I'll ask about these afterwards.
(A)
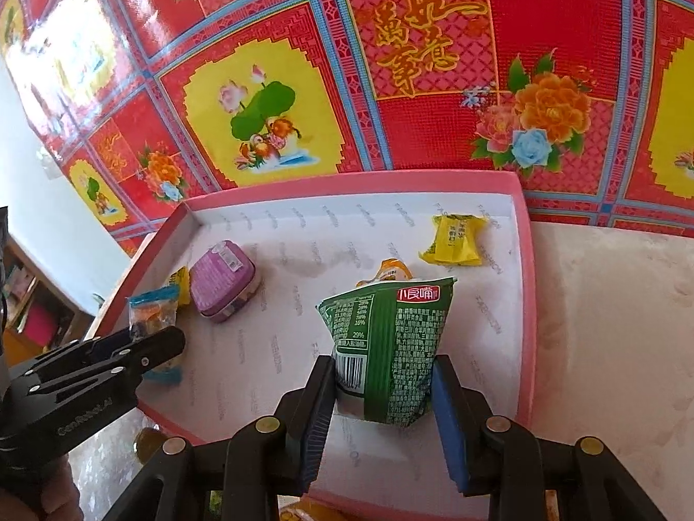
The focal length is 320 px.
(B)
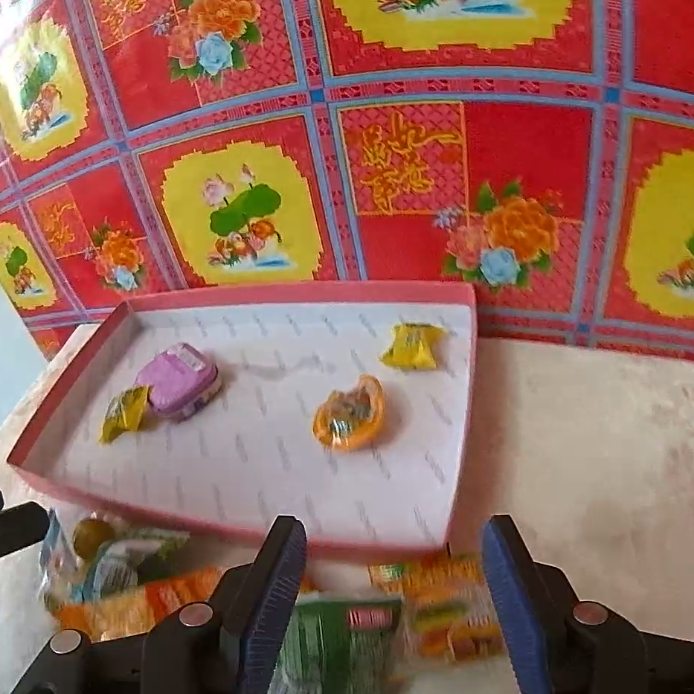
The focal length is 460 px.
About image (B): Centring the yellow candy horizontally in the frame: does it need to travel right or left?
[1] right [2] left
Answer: [1] right
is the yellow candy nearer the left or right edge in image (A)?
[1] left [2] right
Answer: [2] right
